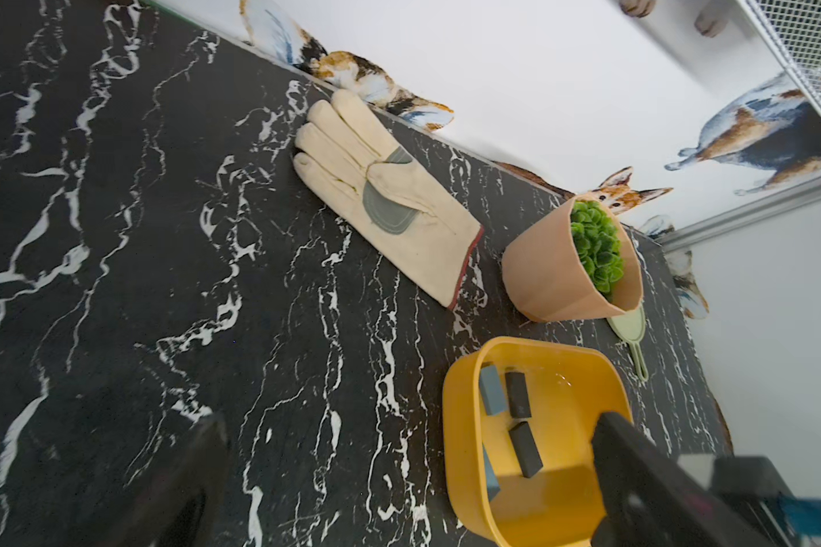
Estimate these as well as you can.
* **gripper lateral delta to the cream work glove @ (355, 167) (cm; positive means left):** 6.5
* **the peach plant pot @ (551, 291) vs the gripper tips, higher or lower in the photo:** higher
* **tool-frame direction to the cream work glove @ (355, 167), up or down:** down
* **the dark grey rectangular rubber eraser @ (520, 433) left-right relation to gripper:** right
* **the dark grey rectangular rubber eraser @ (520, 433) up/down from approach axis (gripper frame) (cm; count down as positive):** 29.2
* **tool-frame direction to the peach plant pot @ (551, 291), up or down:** down
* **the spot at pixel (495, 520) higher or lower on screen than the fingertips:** lower
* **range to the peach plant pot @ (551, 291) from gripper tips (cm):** 38.1
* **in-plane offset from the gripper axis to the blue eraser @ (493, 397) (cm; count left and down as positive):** [-8.4, 26.0]
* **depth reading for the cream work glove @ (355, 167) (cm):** 42.4
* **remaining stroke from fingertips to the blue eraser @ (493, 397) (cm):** 22.3
